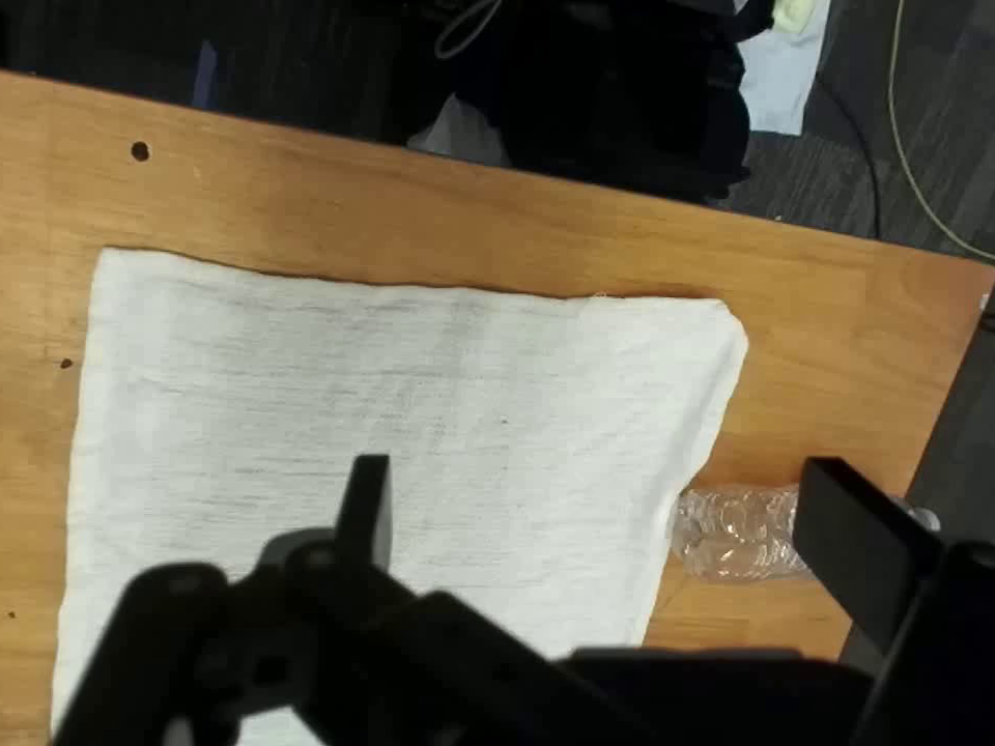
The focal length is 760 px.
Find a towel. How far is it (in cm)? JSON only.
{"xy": [409, 395], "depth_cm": 45.9}
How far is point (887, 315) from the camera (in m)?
0.53
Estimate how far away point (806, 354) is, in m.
0.52
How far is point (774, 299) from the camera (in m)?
0.50
